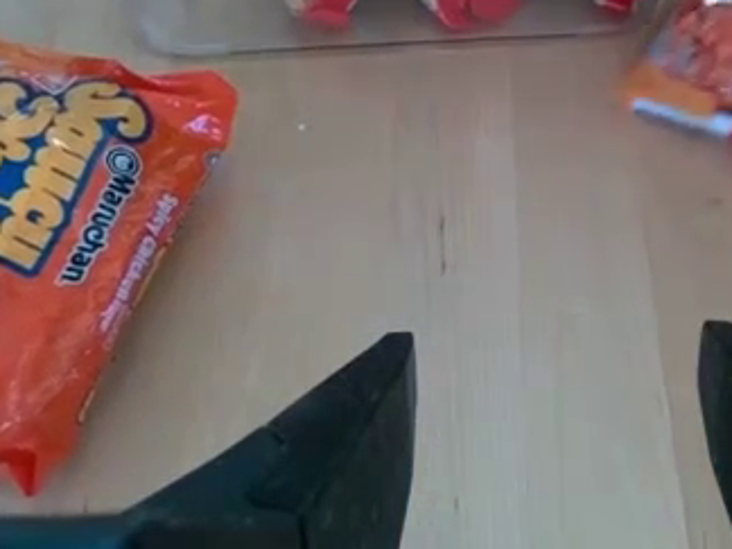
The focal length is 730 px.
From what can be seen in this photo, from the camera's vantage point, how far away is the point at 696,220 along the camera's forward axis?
10.12 inches

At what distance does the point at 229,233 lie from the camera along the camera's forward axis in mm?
265

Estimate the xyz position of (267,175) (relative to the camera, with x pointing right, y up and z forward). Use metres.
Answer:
(-0.035, 0.037, 0.278)

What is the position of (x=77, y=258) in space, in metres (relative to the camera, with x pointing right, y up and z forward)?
(-0.085, 0.005, 0.234)

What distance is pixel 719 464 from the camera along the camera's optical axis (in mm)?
90

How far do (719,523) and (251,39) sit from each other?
0.250 metres

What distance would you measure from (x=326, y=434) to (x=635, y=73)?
26.6cm

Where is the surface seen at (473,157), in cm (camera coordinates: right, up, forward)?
(4.1, 4.5, 27.7)

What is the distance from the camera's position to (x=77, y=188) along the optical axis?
9.54 inches

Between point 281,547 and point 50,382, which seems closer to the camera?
point 281,547

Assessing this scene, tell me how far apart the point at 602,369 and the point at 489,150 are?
3.76 inches

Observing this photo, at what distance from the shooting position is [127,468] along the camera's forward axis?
8.92 inches

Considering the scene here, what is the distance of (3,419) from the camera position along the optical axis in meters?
0.213

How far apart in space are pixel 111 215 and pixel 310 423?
18.1 cm

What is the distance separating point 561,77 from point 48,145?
19.0 centimetres

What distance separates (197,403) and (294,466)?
17.4cm

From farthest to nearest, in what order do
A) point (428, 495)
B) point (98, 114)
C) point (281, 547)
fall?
point (98, 114), point (428, 495), point (281, 547)

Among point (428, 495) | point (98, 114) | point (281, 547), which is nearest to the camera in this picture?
point (281, 547)

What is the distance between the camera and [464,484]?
217 millimetres

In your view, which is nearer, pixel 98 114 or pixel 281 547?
pixel 281 547

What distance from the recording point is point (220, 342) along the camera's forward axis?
24.5cm

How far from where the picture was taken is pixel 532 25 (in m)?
0.309
